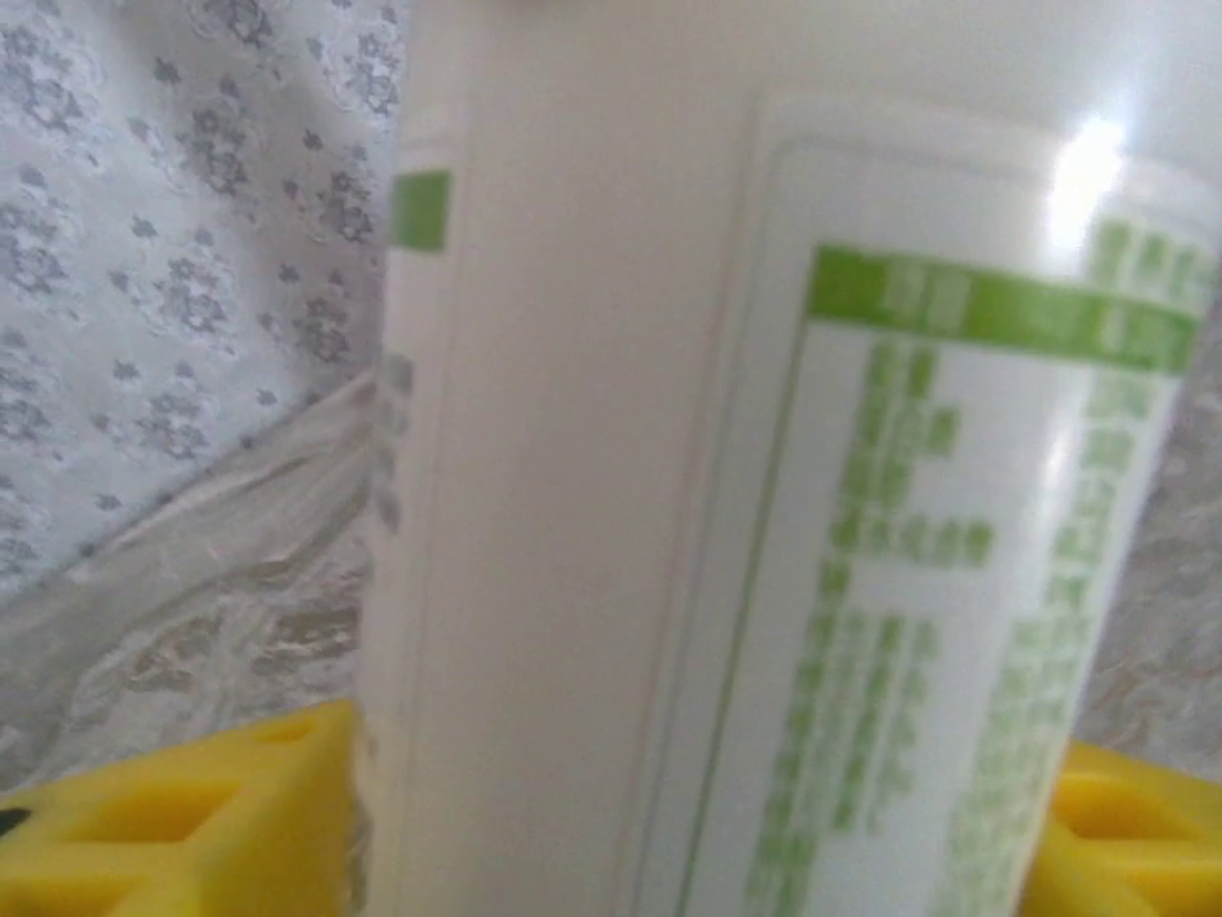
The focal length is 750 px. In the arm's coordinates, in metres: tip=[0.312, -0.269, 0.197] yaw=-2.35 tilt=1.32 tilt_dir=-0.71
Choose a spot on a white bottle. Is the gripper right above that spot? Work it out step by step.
White bottle: pixel (795, 306)
Going straight down, the gripper lands at: (630, 741)
Gap right in the picture ≈ 0.026 m
Gap up in the picture ≈ -0.008 m (measured in the arm's xy plane; from this camera angle, the point appears above the landing spot)
Picture right, in the arm's axes = (cos(yaw), sin(yaw)) = (cos(-2.35), sin(-2.35)) = (-0.703, -0.711)
Picture up, in the arm's axes = (-sin(yaw), cos(yaw)) = (0.711, -0.703)
Move = gap right · picture right + gap up · picture up = 0.026 · (-0.703, -0.711) + (-0.008) · (0.711, -0.703) = (-0.024, -0.013) m
Target = tip + move = (0.312, -0.269) + (-0.024, -0.013) = (0.288, -0.282) m
Length of the move = √((-0.024)² + (-0.013)²) = 0.027 m
Lined up (within 0.02 m)? 0.027 ≥ 0.02, so no
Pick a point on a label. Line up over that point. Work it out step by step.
Label: pixel (978, 297)
Going straight down, the gripper lands at: (630, 741)
Gap right in the picture ≈ 0.037 m
Gap up in the picture ≈ -0.007 m (measured in the arm's xy plane; from this camera angle, the point appears above the landing spot)
Picture right, in the arm's axes = (cos(yaw), sin(yaw)) = (cos(-2.35), sin(-2.35)) = (-0.703, -0.711)
Picture up, in the arm's axes = (-sin(yaw), cos(yaw)) = (0.711, -0.703)
Move = gap right · picture right + gap up · picture up = 0.037 · (-0.703, -0.711) + (-0.007) · (0.711, -0.703) = (-0.031, -0.021) m
Target = tip + move = (0.312, -0.269) + (-0.031, -0.021) = (0.281, -0.290) m
Length of the move = √((-0.031)² + (-0.021)²) = 0.037 m
Already lined up (within 0.02 m)? 0.037 ≥ 0.02, so no
